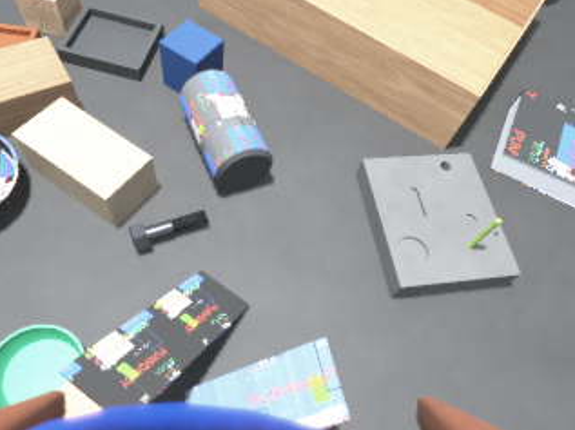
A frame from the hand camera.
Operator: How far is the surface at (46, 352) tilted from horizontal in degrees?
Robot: 0
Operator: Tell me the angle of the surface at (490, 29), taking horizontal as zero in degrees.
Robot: 0
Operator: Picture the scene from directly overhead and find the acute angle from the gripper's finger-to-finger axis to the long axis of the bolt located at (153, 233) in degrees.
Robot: 25
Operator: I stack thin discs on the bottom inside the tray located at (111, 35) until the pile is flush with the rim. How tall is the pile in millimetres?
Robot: 11
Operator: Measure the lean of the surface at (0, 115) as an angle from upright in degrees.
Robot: 0
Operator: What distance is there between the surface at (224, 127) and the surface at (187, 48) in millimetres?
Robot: 121
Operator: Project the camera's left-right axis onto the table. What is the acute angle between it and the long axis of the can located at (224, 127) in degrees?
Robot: 66
